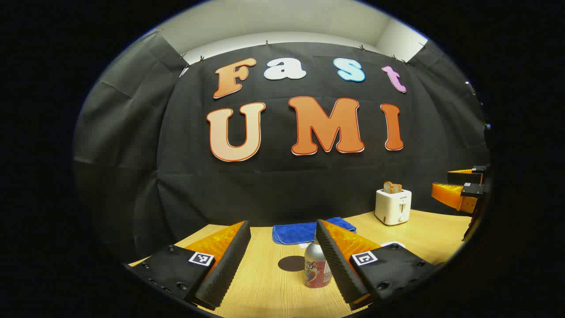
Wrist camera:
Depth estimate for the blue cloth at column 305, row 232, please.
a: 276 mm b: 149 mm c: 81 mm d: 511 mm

d

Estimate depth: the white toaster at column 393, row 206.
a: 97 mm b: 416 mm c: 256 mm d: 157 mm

b

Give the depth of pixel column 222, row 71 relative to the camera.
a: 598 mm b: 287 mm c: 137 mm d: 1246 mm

a

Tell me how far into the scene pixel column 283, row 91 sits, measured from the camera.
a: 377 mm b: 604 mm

b

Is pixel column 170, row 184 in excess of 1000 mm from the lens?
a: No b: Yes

a

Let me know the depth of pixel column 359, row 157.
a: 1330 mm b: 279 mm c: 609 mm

c

